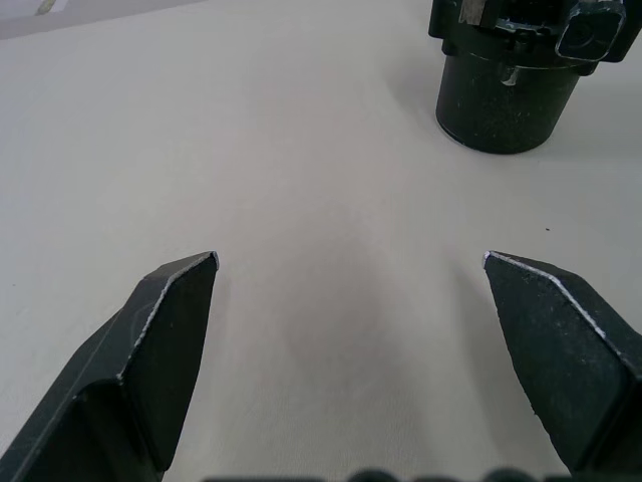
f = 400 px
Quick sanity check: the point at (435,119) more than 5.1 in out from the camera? yep
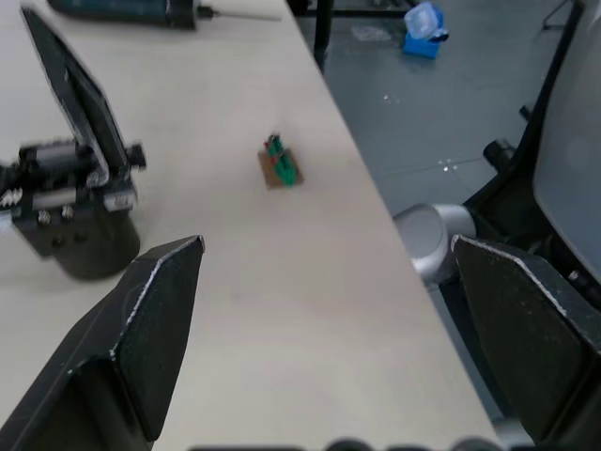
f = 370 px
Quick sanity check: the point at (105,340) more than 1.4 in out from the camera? yep
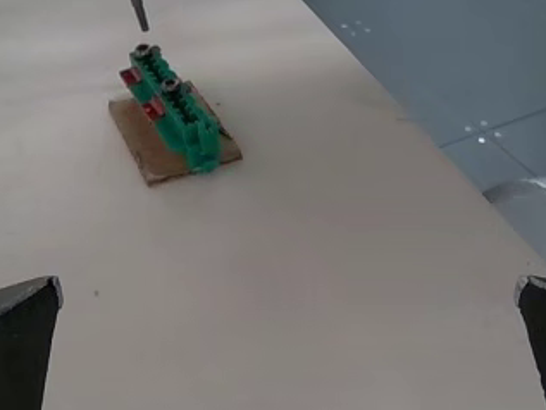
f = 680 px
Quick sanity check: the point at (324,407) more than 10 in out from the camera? nope
